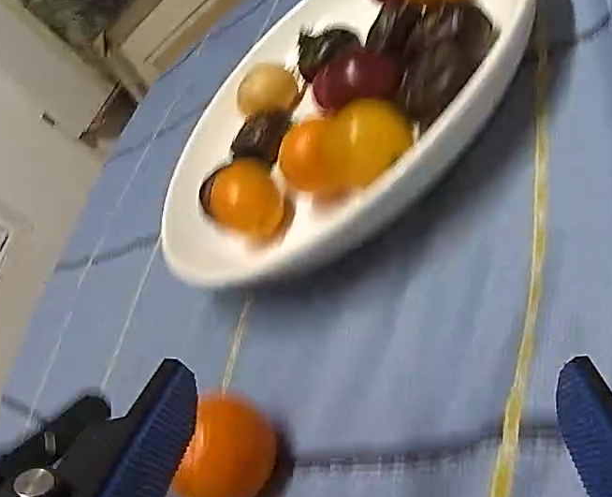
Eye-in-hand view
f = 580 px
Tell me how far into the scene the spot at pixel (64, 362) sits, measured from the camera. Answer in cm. 47.5 cm
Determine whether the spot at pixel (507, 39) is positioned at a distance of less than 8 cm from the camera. nope
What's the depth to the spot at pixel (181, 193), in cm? 35.9 cm
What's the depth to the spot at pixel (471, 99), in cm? 18.7 cm
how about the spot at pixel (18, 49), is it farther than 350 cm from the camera nope
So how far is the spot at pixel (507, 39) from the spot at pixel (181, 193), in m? 0.232 m
